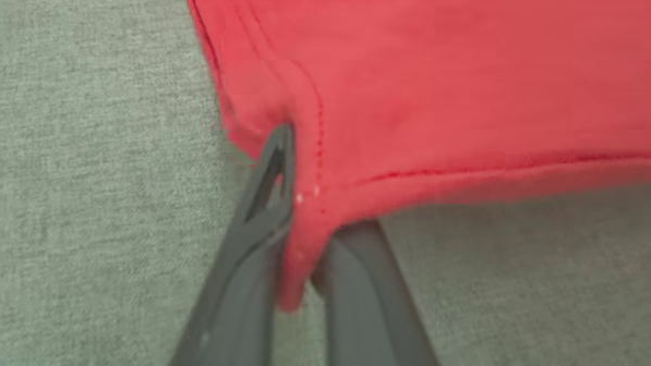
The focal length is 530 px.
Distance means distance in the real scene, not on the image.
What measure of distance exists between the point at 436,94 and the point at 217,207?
0.073 meters

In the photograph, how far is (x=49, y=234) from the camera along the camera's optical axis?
13.4 cm

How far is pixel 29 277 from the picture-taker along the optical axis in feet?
0.423

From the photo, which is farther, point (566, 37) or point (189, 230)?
point (566, 37)

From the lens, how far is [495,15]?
19.0cm

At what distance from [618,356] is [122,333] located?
0.395 feet

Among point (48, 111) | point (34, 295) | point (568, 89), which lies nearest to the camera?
point (34, 295)

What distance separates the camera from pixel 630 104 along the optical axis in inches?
6.71

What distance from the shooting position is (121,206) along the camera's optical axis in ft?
0.457

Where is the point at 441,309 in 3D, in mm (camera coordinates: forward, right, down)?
(136, 29, 31)

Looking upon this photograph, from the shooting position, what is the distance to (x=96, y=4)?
0.173 m

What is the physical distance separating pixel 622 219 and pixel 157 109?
0.138 metres

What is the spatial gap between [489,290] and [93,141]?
0.115m

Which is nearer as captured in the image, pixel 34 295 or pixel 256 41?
pixel 34 295

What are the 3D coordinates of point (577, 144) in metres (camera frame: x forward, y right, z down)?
(0.155, 0.073, -0.011)

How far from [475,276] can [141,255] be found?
86mm

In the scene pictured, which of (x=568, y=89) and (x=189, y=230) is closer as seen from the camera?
(x=189, y=230)

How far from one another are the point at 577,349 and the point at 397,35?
10.6cm

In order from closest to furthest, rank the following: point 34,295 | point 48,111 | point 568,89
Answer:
point 34,295, point 48,111, point 568,89

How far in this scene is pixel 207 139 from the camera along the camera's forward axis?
0.496ft

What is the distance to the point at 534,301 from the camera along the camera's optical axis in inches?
5.51

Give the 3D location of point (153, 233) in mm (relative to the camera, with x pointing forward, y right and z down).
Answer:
(137, -44, 13)

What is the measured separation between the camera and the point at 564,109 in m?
0.165
